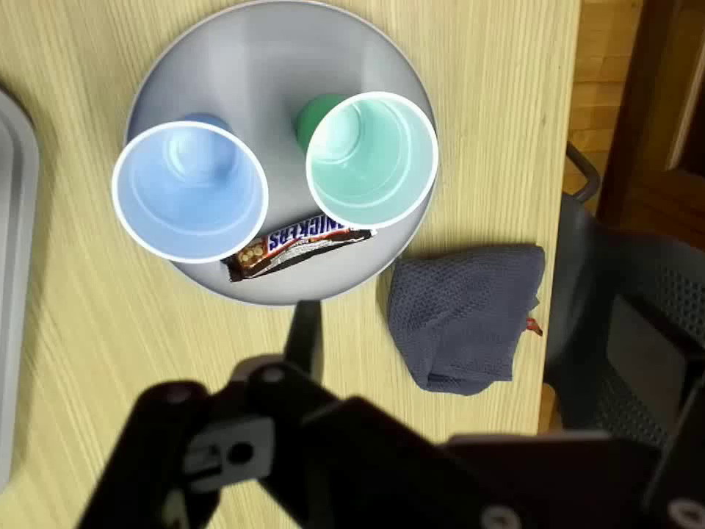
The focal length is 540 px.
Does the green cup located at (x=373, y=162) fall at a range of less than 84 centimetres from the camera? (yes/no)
yes

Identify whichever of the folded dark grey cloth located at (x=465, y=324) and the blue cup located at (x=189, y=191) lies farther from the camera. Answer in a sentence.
For the folded dark grey cloth located at (x=465, y=324) versus the blue cup located at (x=189, y=191), the deeper object is the folded dark grey cloth.

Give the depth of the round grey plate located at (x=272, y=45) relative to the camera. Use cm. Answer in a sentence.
The range from the camera to the round grey plate located at (x=272, y=45) is 41.7 centimetres.

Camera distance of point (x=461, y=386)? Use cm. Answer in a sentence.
Point (x=461, y=386) lies at roughly 61.0 centimetres from the camera.

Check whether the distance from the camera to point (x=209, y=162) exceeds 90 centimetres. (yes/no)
no

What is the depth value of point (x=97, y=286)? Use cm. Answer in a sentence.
In camera coordinates, point (x=97, y=286) has a depth of 47.2 centimetres.

